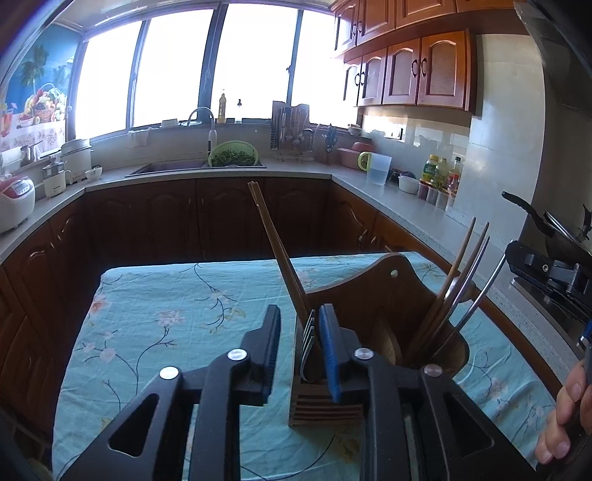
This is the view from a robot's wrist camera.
pixel (467, 162) range from camera: 0.74 m.
closer: pixel (234, 287) or pixel (413, 156): Pixel (234, 287).
measured depth of pixel (229, 308): 0.37 m.
